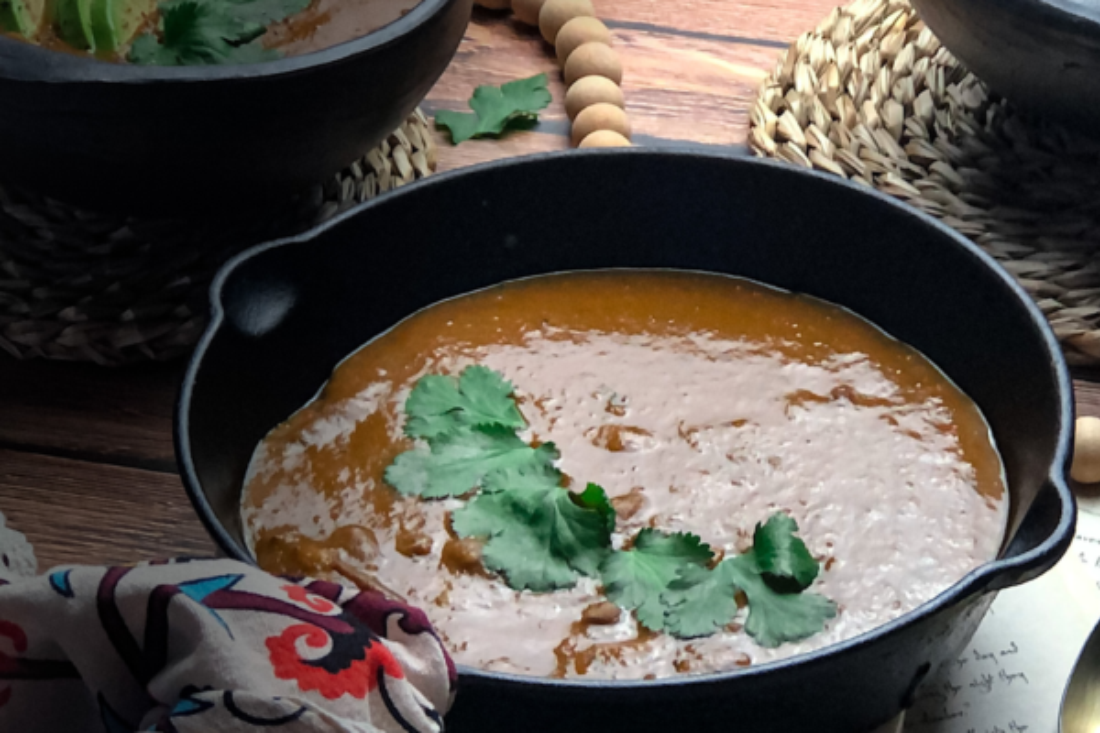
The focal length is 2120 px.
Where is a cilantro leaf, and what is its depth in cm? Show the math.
Position in the image: (464, 462)
Edge pixels: (385, 479), (554, 446)
Size in pixels = √((554 - 385)² + (479 - 446)²) = 172 px
Physical size ≈ 5.1 cm
Depth = focal length × physical size / size in pixels = 2120 × 5.1 / 172 = 62.9 cm
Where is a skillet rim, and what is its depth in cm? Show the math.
Position in the image: (915, 616)
Edge pixels: (197, 352), (1069, 492)
Size in pixels = √((1069 - 197)² + (492 - 352)²) = 883 px
Physical size ≈ 22.0 cm
Depth = focal length × physical size / size in pixels = 2120 × 22.0 / 883 = 52.8 cm
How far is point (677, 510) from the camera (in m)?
0.614
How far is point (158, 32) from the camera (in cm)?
69.2
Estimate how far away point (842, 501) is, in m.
0.618
